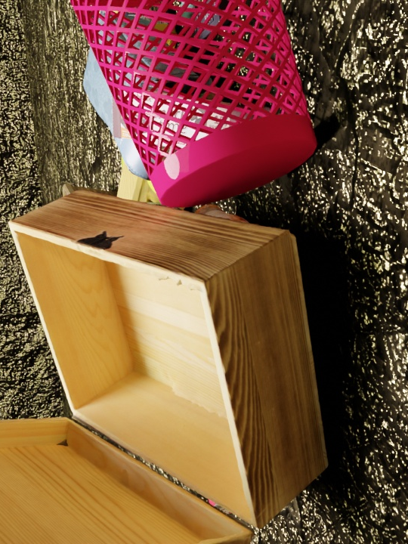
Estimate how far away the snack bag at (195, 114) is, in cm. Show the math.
Edges: (98, 113), (271, 107)
Physical size ≈ 16.0 cm
Size in pixels = sqrt((271 - 98)^2 + (113 - 107)^2) = 173 px
Focal length ≈ 690 px
Depth = focal length * physical size / size in pixels = 690 * 16.0 / 173 = 63.8 cm
